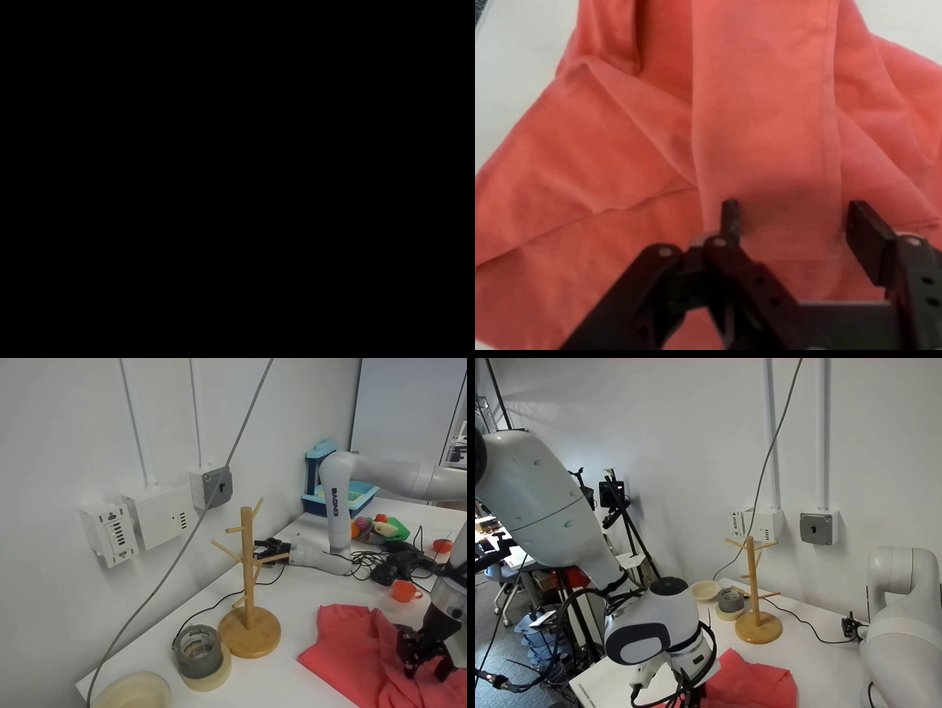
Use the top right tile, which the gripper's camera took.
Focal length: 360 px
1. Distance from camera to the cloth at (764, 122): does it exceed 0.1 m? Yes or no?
yes
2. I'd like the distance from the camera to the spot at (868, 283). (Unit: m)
Depth: 0.193 m.
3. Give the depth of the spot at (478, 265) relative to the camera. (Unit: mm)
About 215 mm.
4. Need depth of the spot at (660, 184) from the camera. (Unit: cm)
About 19.7 cm from the camera.
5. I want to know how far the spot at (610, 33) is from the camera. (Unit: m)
0.166 m.
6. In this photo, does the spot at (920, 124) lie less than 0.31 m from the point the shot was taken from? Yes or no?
yes
